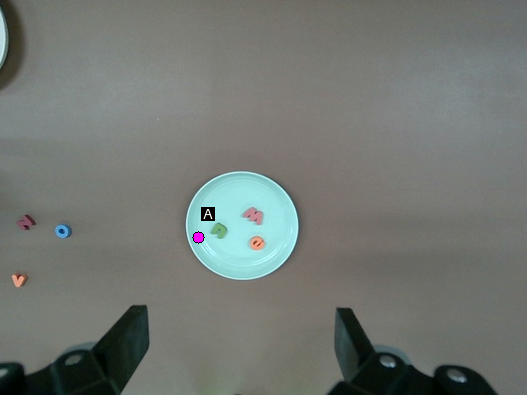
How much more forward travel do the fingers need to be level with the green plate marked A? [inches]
16.3 inches.
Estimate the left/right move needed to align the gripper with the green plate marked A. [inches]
Left 4.3 inches.
